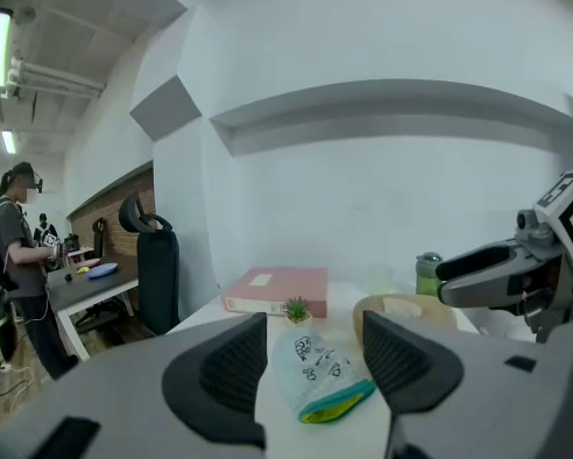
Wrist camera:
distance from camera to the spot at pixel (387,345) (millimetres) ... 62
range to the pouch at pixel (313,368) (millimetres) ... 245
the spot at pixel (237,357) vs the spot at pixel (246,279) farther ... spot at pixel (246,279)
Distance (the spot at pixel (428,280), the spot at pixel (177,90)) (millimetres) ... 1105
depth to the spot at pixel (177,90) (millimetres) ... 553
